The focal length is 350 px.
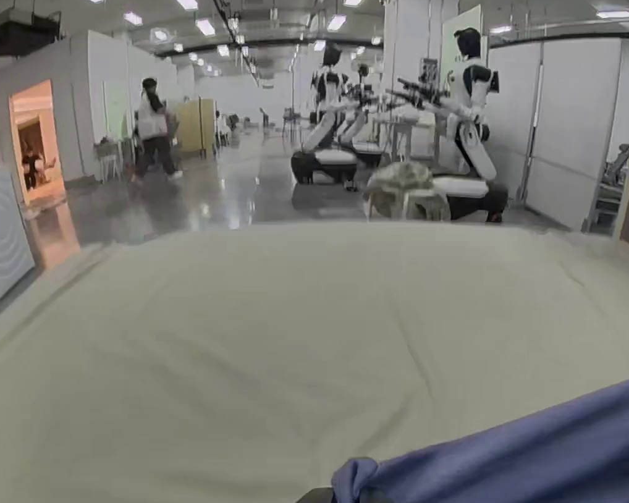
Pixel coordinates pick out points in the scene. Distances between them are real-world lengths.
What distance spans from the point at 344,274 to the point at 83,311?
0.52 m

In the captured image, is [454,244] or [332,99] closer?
[454,244]

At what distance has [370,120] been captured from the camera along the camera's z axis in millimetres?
4961

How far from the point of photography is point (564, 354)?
428 millimetres

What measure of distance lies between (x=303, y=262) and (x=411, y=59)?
19.124ft

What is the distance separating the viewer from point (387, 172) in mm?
1600

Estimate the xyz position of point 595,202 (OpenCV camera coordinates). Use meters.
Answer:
(2.233, -0.547, 2.264)

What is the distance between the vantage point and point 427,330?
1.624 feet

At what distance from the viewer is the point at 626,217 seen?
1.02 metres

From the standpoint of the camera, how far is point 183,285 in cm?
66.5

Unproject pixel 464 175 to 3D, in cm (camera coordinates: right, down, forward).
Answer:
(117.4, -66.3, 265.9)

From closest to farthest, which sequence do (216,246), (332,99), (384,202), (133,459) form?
1. (133,459)
2. (216,246)
3. (384,202)
4. (332,99)

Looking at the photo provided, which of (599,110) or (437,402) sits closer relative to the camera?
(437,402)

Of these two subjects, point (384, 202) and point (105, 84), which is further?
point (105, 84)

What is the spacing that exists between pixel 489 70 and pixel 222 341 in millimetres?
2541

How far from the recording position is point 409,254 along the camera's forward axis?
0.79 m

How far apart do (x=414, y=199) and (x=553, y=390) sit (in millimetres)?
1221

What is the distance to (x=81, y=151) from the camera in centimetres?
572.3

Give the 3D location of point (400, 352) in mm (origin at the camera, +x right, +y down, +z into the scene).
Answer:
(116, 133, 446)

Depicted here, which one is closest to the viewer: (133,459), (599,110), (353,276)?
(133,459)

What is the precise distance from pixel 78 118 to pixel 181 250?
6709mm

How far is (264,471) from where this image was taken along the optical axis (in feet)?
0.92

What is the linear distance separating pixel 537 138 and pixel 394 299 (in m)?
3.34
